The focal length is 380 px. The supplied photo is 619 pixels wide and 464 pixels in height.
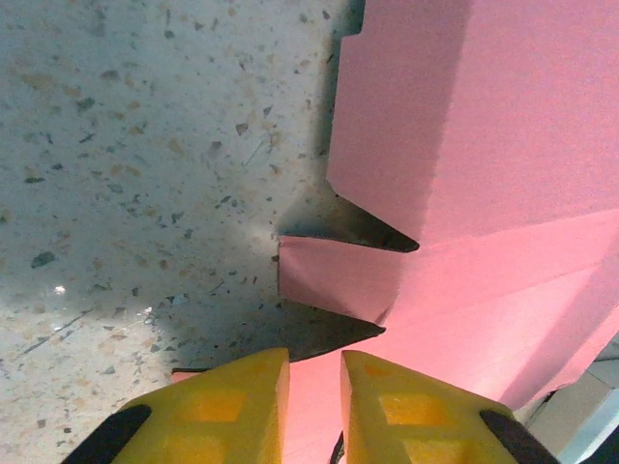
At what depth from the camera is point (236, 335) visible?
0.11 m

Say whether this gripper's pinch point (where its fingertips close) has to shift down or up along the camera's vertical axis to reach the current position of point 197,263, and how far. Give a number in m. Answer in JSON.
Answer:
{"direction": "up", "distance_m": 0.026}

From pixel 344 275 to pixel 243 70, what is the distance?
56 mm

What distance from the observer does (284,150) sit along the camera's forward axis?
0.303ft

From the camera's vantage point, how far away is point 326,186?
10.4 cm

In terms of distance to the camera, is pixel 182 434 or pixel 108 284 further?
pixel 108 284

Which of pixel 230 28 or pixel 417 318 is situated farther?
pixel 417 318

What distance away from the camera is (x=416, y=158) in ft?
0.29

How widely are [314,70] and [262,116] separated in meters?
0.02

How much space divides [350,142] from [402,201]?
1.9 cm

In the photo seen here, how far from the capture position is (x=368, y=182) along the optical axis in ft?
0.31

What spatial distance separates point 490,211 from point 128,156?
92 millimetres

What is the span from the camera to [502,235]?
0.368ft

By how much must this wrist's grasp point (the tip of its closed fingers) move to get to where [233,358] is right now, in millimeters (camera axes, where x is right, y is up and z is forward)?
(-25, -5, 23)

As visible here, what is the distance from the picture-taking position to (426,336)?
4.98 inches

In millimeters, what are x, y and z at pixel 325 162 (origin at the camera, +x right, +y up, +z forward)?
(4, 18, 100)

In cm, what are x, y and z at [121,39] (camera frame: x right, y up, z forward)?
(-3.3, 3.4, 6.6)

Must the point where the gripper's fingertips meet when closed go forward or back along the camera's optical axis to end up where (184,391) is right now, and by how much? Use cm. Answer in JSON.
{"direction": "back", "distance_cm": 2.4}

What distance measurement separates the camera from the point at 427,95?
3.24 inches

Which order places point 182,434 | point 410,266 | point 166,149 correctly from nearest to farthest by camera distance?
point 182,434, point 166,149, point 410,266

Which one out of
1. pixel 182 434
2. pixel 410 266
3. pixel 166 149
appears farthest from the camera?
pixel 410 266

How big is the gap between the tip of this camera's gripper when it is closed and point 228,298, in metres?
0.03

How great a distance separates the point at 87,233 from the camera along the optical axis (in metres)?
0.08

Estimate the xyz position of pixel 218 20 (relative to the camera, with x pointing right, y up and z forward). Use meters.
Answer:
(-0.018, 0.041, 0.072)

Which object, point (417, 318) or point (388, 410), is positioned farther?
point (417, 318)

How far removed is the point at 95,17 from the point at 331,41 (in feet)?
0.16

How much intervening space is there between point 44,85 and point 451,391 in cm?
9.0
